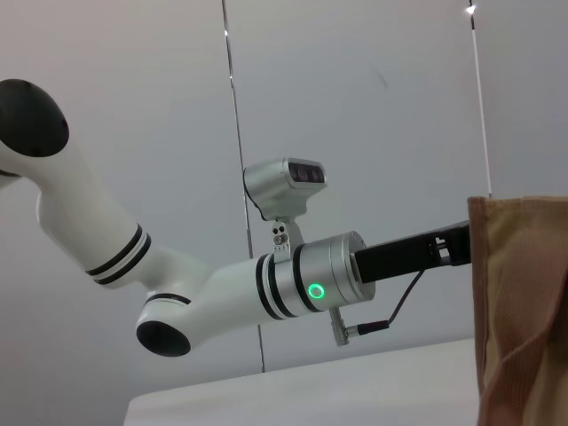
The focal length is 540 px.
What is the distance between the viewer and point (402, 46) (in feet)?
2.797

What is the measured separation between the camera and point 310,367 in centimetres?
82.1

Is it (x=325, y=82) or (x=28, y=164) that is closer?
(x=28, y=164)

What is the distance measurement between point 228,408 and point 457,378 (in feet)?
1.026

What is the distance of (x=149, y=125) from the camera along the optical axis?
800mm

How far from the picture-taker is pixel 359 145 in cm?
84.0

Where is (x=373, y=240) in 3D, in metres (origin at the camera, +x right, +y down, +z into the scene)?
(0.131, 0.041, 0.844)

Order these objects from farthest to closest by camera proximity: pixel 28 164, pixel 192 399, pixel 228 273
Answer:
1. pixel 192 399
2. pixel 228 273
3. pixel 28 164

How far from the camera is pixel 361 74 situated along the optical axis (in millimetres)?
841

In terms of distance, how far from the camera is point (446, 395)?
2.277 ft

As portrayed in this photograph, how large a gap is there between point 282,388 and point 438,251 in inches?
17.20

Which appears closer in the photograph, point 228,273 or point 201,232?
point 228,273

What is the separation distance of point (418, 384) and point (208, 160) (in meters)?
0.438

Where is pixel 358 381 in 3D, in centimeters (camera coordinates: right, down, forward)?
(9.6, 23.5, 76.1)

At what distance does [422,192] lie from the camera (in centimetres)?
85.4

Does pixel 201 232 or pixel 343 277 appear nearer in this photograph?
pixel 343 277

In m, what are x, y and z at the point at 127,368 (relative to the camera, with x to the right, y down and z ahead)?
(-0.244, 0.232, 0.812)

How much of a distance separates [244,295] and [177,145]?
0.409 meters

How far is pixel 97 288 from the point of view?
0.808m

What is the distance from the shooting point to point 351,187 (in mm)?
838

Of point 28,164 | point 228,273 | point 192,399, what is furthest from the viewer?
point 192,399

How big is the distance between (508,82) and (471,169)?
5.63 inches

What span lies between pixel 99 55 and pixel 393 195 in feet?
1.602
